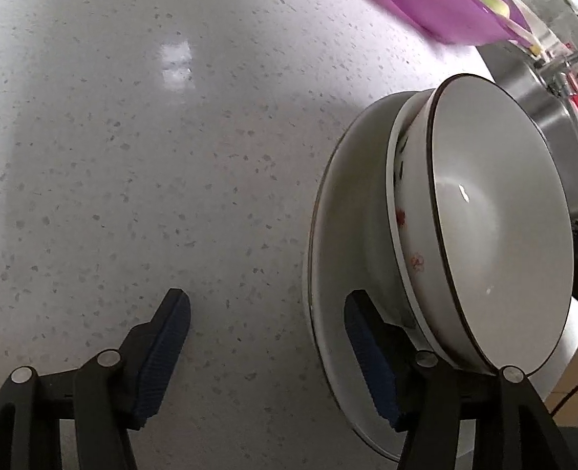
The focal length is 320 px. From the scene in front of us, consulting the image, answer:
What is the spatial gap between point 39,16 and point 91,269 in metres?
0.13

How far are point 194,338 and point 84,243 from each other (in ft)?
0.16

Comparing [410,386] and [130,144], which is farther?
[130,144]

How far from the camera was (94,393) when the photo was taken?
2.21 inches

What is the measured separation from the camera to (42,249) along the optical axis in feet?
0.27

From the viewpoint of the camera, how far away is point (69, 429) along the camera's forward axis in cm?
7.3

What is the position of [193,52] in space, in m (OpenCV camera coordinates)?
(-0.042, -0.082, 0.121)

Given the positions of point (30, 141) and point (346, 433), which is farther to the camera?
point (346, 433)

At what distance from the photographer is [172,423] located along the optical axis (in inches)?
3.55

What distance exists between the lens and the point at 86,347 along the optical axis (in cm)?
8.3

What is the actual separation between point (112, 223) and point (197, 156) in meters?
0.04

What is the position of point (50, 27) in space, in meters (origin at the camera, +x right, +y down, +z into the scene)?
(-0.110, -0.096, 0.092)

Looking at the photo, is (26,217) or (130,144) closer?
(26,217)

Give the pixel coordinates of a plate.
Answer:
[337, 267]

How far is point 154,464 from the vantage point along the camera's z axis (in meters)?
0.08

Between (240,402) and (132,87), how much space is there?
0.13 meters

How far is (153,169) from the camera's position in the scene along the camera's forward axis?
105 mm

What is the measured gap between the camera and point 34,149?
3.36 inches
